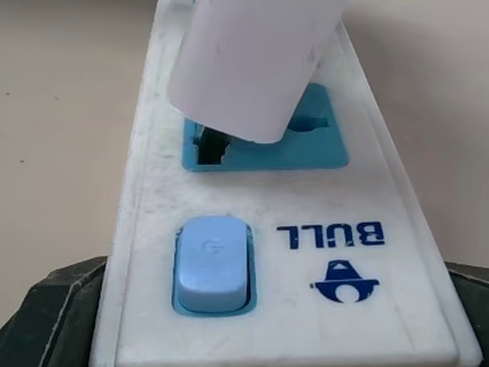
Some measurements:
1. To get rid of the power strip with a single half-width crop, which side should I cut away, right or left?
Right
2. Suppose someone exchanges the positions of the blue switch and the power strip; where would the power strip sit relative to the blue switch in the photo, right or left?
Left
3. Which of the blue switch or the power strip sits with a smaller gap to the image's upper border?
The blue switch
